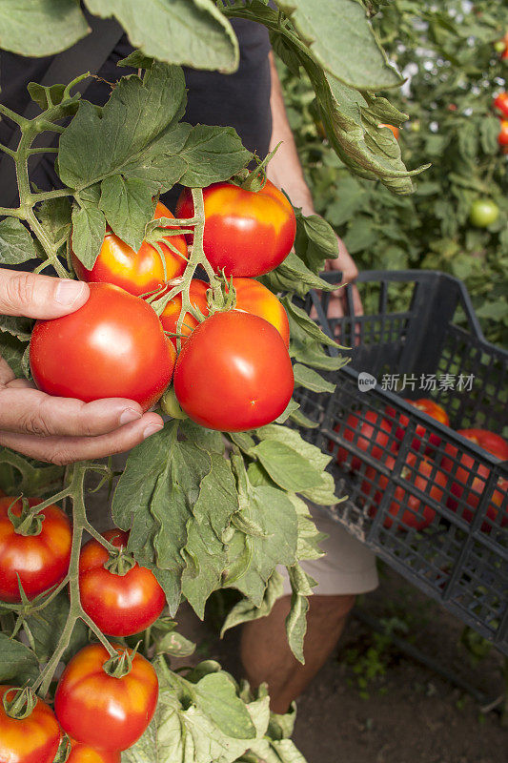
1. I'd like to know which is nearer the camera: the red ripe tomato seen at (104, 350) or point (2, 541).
The red ripe tomato seen at (104, 350)
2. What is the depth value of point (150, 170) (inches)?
About 23.5 in
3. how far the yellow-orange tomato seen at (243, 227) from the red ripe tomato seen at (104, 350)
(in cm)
About 11.8 cm
